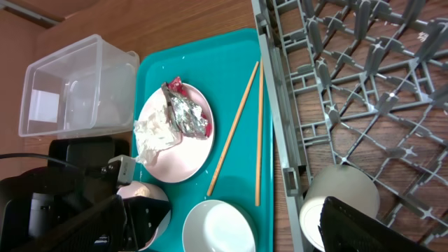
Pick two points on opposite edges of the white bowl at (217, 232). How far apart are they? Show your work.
Physical size ≈ 10.1 cm
Opposite edges: (183, 226), (249, 226)
Size in the image = 249 − 183 = 66 px
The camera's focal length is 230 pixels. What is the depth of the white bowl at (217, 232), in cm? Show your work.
Distance = focal length × physical size ÷ size in the image = 230 × 10.1 ÷ 66 = 35.2 cm
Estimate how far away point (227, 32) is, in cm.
41.8
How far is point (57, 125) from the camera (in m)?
0.623
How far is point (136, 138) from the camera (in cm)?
46.6
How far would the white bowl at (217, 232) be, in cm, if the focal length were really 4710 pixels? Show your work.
Distance = focal length × physical size ÷ size in the image = 4710 × 10.1 ÷ 66 = 720.8 cm
